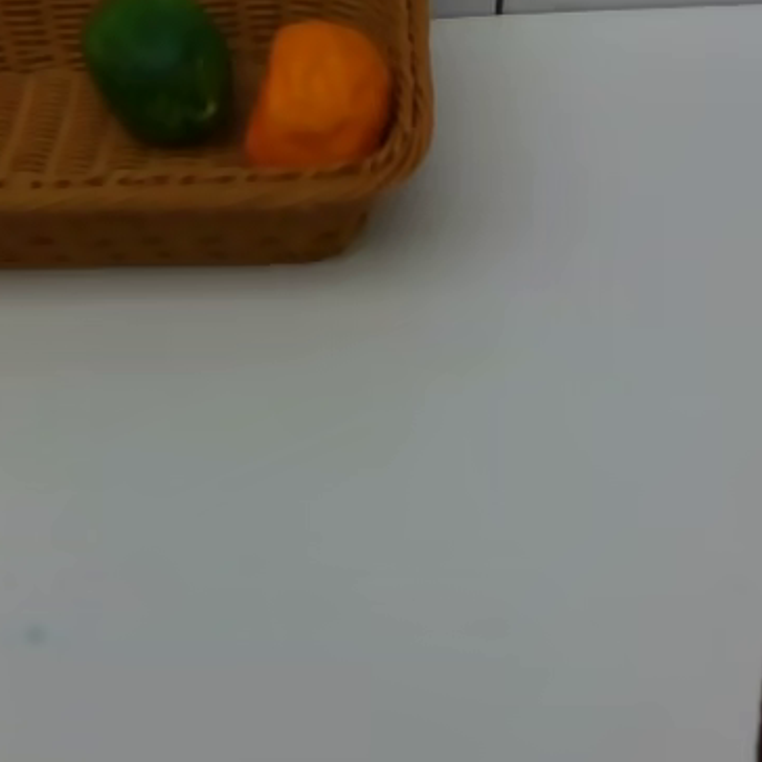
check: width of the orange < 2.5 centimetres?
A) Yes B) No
B)
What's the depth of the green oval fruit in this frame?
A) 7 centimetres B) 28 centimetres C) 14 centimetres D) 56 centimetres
D)
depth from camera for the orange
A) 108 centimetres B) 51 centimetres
B)
